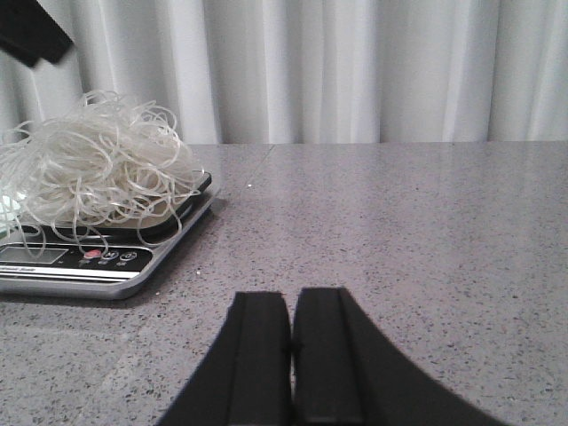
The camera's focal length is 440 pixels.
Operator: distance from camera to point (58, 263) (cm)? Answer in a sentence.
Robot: Relative to the camera, point (58, 263) sits at a depth of 32.8 cm.
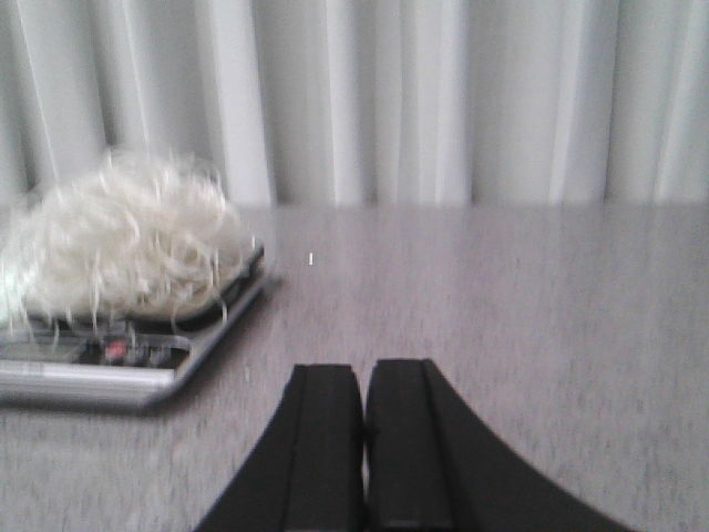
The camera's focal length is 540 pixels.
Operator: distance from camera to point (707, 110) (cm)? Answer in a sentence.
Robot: Relative to the camera, point (707, 110) sits at a depth of 67.3 cm.
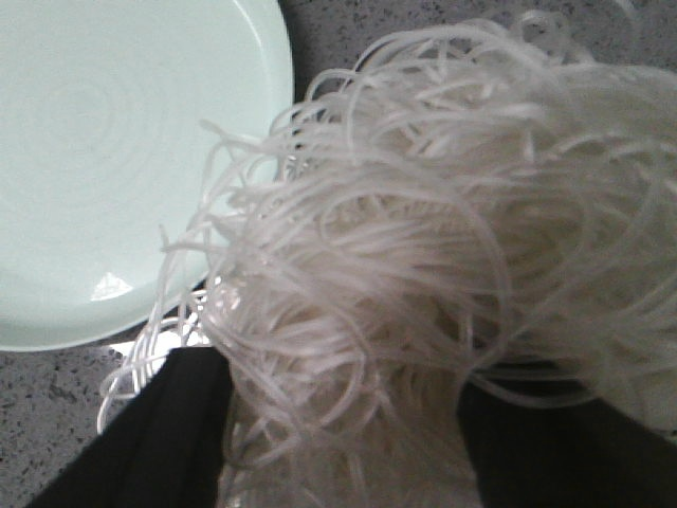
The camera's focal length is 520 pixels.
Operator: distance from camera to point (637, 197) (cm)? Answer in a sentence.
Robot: Relative to the camera, point (637, 197) sits at a depth of 10.7 cm.
